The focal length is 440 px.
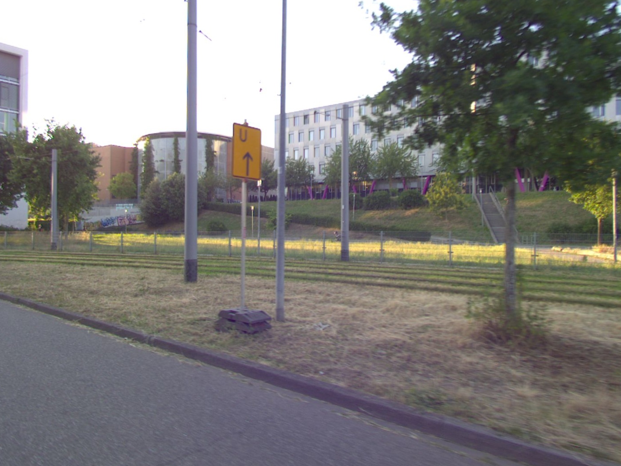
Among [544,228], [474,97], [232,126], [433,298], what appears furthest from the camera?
[544,228]

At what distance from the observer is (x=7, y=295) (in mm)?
9366

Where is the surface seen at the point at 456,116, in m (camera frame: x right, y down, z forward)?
(1.77, -1.38, 5.55)

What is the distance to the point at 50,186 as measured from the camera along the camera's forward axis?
33.1m

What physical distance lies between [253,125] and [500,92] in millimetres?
3157

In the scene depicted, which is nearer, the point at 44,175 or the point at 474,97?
the point at 474,97

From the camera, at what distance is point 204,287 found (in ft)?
33.5

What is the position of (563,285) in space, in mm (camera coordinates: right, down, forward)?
(5729, 1152, 10682)

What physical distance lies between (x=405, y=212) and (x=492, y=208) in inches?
422

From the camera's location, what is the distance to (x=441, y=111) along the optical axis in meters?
5.37

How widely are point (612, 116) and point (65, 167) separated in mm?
35864

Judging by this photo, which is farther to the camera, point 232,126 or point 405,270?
point 405,270

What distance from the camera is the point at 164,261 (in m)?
18.8

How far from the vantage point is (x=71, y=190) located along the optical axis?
3353cm

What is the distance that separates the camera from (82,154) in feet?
109

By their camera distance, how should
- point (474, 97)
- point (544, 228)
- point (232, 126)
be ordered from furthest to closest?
point (544, 228), point (232, 126), point (474, 97)

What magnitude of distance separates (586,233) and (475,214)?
13.4 m

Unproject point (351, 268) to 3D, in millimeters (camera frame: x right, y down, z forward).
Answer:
(1384, 1159, 15433)

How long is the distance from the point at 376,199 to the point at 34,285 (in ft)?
184

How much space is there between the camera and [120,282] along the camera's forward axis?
1106 centimetres

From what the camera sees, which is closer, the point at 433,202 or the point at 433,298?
the point at 433,298

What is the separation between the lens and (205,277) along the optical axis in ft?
40.5

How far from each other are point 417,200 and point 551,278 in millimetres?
50444
